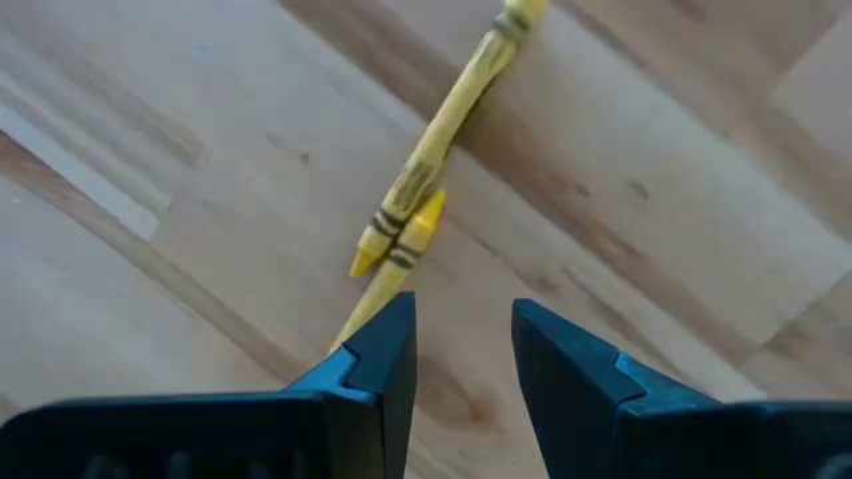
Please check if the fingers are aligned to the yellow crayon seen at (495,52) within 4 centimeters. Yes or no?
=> No
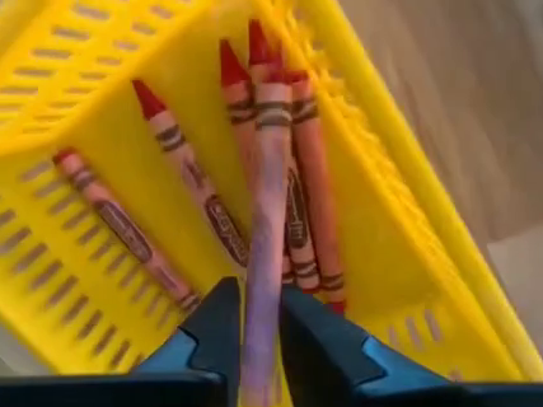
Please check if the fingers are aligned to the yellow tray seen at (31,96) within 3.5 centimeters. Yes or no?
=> No
